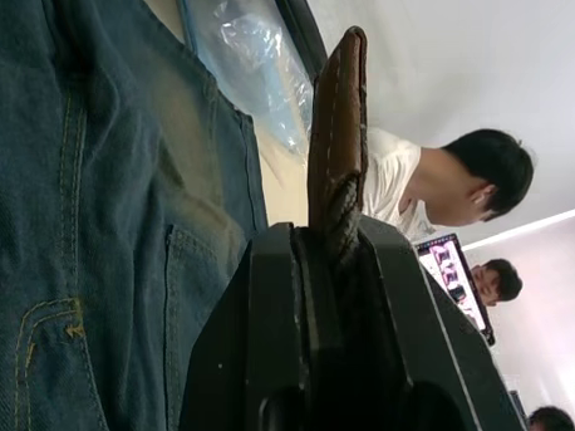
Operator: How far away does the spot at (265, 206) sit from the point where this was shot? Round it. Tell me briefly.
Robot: Looks like 0.52m.
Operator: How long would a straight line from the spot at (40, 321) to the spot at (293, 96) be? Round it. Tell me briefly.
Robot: 0.43m or so.
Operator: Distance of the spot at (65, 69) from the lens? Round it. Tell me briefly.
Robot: About 0.27m from the camera.
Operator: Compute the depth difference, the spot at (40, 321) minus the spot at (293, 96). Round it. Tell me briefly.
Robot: Roughly -0.37m.
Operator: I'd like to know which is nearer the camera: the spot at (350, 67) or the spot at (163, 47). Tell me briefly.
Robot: That's the spot at (350, 67).
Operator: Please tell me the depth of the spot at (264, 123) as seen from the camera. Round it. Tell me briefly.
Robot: That's 0.59m.
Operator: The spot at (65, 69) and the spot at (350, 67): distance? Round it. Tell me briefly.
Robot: ~0.23m
